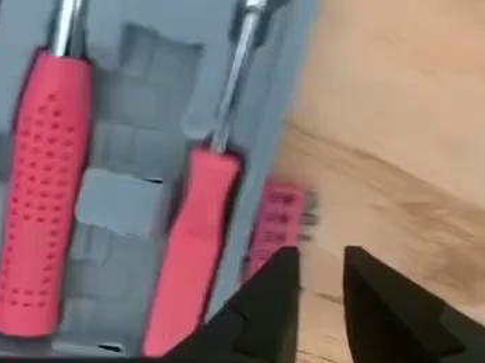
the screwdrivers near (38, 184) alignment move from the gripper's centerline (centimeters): left by 9, up by 0
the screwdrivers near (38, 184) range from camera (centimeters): 15
